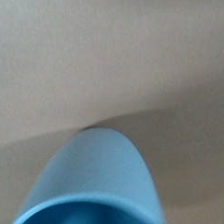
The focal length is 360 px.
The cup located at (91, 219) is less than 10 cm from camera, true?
nope
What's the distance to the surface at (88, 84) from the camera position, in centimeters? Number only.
23.8
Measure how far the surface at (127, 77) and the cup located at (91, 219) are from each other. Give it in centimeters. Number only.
9.7
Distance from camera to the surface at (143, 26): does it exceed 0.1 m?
yep
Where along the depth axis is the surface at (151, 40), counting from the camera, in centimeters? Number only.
22.6
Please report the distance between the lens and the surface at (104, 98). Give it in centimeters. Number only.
24.1
